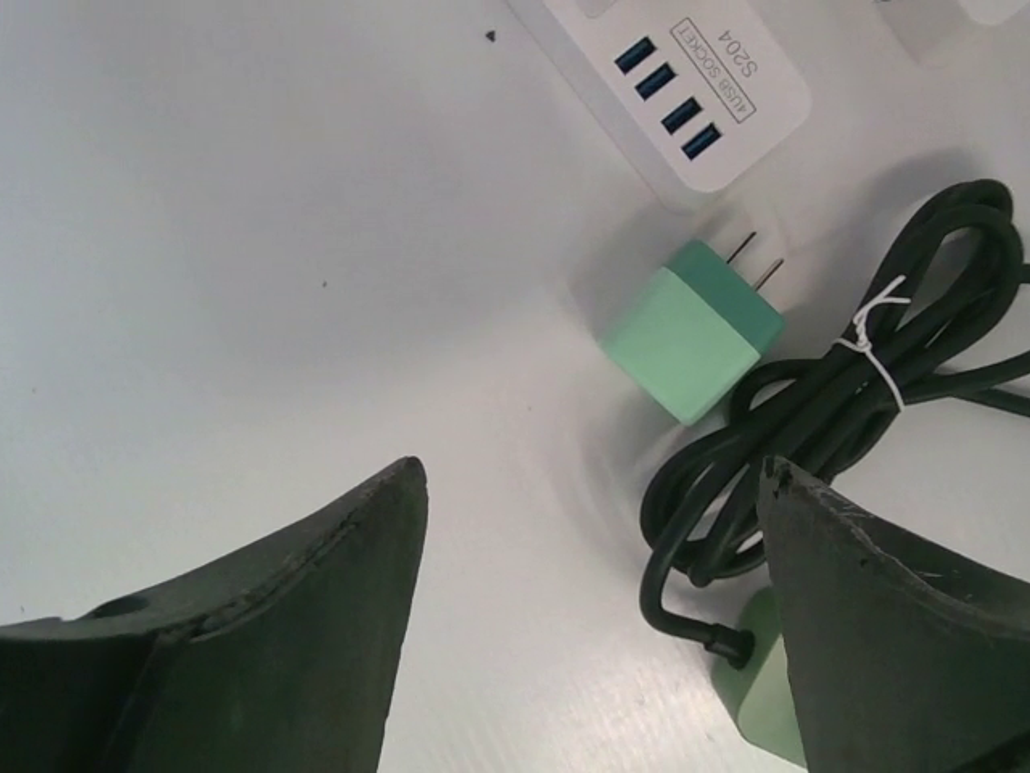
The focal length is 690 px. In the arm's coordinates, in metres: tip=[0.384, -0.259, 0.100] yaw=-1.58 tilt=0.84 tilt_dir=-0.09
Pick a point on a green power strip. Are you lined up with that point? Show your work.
Green power strip: pixel (753, 688)
Going straight down, the gripper lands at: (572, 430)
Offset right in the image ~ 0.055 m
Offset up in the image ~ -0.080 m
Image right, in the arm's axes = (cos(yaw), sin(yaw)) = (cos(-1.58), sin(-1.58)) = (-0.009, -1.000)
Image up, in the arm's axes = (-sin(yaw), cos(yaw)) = (1.000, -0.009)
Move = offset right * image right + offset up * image up = 0.055 * (-0.009, -1.000) + (-0.080) * (1.000, -0.009) = (-0.080, -0.054) m
New position = tip + move = (0.384, -0.259) + (-0.080, -0.054) = (0.304, -0.313) m
Distance to move = sqrt((-0.080)**2 + (-0.054)**2) = 0.097 m
Lined up (within 0.02 m)? 0.097 >= 0.02, so no
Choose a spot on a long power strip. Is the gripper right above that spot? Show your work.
Long power strip: pixel (688, 81)
Going straight down, the gripper lands at: (572, 430)
Offset right in the image ~ 0.032 m
Offset up in the image ~ 0.104 m
Image right, in the arm's axes = (cos(yaw), sin(yaw)) = (cos(-1.58), sin(-1.58)) = (-0.009, -1.000)
Image up, in the arm's axes = (-sin(yaw), cos(yaw)) = (1.000, -0.009)
Move = offset right * image right + offset up * image up = 0.032 * (-0.009, -1.000) + 0.104 * (1.000, -0.009) = (0.104, -0.033) m
New position = tip + move = (0.384, -0.259) + (0.104, -0.033) = (0.488, -0.292) m
Distance to move = sqrt(0.104**2 + (-0.033)**2) = 0.109 m
Lined up (within 0.02 m)? 0.109 >= 0.02, so no
